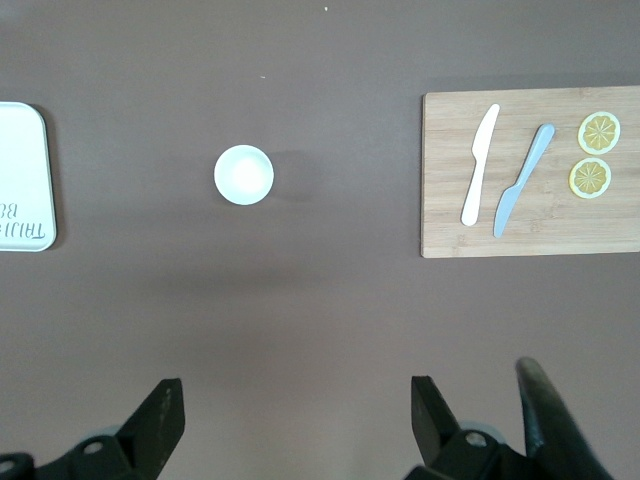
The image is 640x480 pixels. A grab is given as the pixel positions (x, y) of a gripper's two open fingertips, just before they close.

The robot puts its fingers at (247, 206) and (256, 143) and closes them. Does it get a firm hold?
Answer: Yes

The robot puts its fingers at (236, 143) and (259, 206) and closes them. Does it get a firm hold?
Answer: Yes

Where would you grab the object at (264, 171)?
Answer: [[246, 140], [251, 207]]

